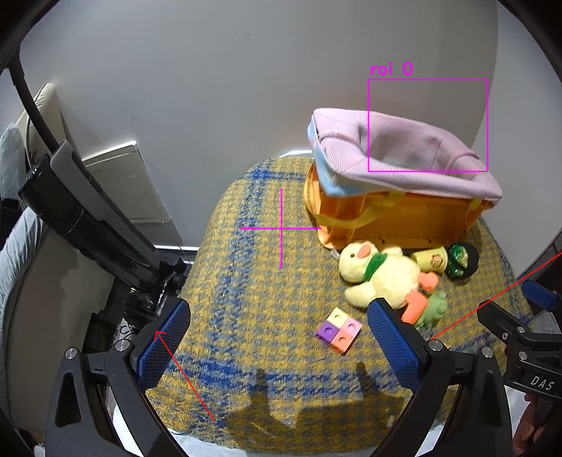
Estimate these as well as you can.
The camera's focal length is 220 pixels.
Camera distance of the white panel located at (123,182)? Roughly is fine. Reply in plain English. The white panel located at (123,182) is at a depth of 558 mm.
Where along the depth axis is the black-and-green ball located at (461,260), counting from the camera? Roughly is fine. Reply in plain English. From where the picture was taken, the black-and-green ball located at (461,260) is about 229 mm away.
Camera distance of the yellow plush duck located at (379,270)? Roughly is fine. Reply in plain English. The depth of the yellow plush duck located at (379,270) is 233 mm.
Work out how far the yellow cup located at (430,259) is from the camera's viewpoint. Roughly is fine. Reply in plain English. The camera is separated from the yellow cup located at (430,259) by 252 mm.
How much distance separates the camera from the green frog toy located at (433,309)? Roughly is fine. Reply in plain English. The range from the camera to the green frog toy located at (433,309) is 210 mm.
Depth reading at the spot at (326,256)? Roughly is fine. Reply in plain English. Seen from the camera, the spot at (326,256) lies at a depth of 309 mm.
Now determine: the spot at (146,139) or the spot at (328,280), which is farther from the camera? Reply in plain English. Comparing the spot at (328,280) and the spot at (146,139), the more distant object is the spot at (146,139).
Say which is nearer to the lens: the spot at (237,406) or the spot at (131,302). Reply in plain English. Checking the spot at (237,406) against the spot at (131,302), the one with less depth is the spot at (237,406).
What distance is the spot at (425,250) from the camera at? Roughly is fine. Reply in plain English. From the lens, the spot at (425,250) is about 288 mm away.
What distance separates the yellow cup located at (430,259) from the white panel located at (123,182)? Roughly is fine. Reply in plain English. The white panel located at (123,182) lies at a distance from the yellow cup located at (430,259) of about 820 mm.
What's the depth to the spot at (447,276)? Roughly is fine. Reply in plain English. The distance between the lens and the spot at (447,276) is 262 mm.
